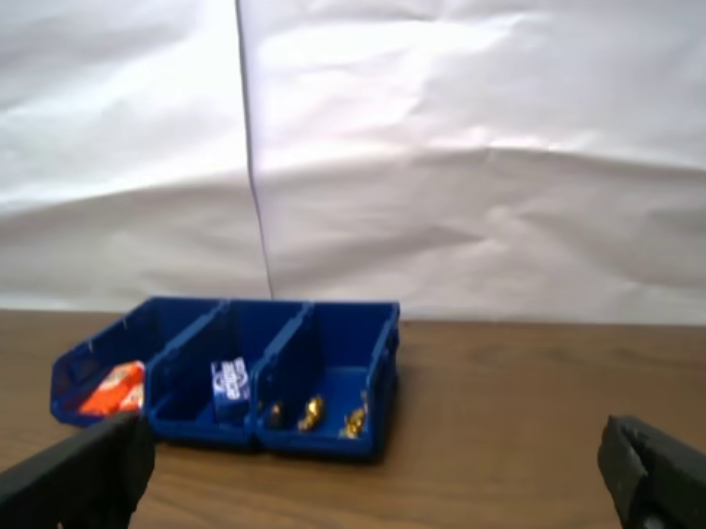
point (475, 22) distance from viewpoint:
20.3 inches
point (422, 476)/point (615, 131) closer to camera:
point (422, 476)
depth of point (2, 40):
26.2 inches
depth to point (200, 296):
27.4 inches
